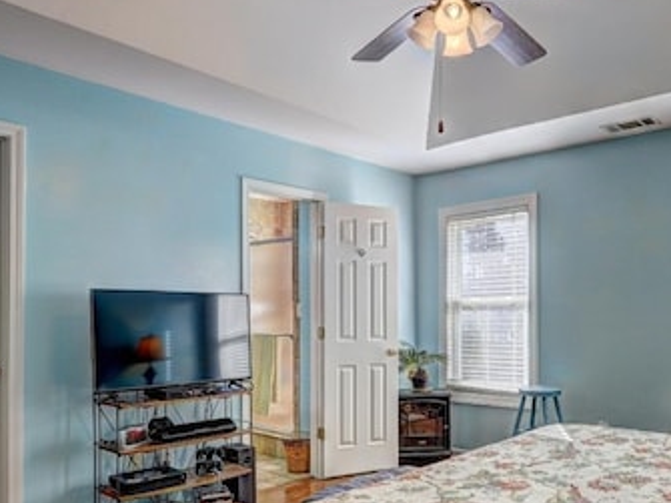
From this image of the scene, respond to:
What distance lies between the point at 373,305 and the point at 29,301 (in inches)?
91.7

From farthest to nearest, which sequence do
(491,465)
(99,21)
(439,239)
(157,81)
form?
(439,239), (157,81), (99,21), (491,465)

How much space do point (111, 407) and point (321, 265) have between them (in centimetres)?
178

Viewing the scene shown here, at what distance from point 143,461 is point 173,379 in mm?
550

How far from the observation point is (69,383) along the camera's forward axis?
331 centimetres

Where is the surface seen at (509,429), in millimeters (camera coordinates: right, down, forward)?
(1386, 1415, 4437)

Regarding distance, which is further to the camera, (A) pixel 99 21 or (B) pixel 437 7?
(A) pixel 99 21

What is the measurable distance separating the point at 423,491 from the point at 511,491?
28 cm

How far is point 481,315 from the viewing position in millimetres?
4820

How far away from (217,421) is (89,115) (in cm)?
181

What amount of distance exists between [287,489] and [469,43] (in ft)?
10.4

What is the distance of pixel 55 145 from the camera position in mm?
3373

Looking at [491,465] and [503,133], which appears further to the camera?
[503,133]

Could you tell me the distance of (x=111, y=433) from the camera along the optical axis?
11.2ft

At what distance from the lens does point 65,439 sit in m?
3.27

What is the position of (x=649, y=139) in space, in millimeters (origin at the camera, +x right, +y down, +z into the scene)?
(2155, -768, 3859)

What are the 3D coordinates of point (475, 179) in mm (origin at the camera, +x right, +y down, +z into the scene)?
(1198, -599, 4933)

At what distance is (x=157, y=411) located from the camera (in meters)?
3.54

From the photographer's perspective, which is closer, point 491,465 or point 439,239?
point 491,465

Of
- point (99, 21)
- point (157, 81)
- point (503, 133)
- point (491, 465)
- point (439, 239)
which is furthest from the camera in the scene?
point (439, 239)

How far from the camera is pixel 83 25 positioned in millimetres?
2823

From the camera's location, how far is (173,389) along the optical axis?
3.40 meters

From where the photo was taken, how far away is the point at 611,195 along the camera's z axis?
13.2ft
